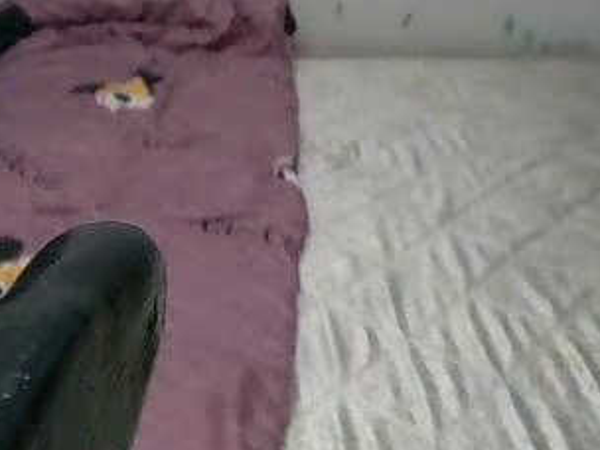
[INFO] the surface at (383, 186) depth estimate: 98 cm.
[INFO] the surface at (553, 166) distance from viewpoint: 103 cm.
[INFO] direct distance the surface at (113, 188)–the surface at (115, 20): 48 cm.
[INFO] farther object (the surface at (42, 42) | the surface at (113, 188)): The surface at (42, 42).
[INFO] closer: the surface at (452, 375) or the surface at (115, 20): The surface at (452, 375).
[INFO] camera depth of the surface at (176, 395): 62 cm.
